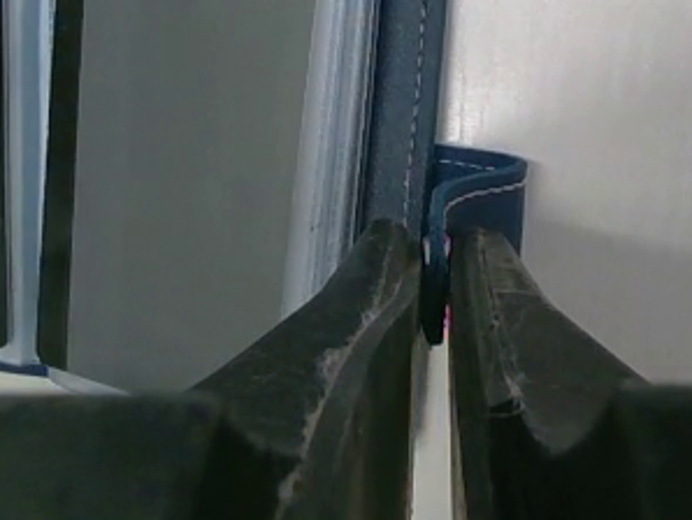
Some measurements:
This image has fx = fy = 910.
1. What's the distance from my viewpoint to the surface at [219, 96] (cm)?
16.3 centimetres
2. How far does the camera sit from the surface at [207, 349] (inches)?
7.0 inches
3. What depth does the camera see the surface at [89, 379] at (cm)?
19.2 centimetres
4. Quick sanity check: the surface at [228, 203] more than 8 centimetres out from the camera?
yes
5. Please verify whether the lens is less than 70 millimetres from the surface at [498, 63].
no
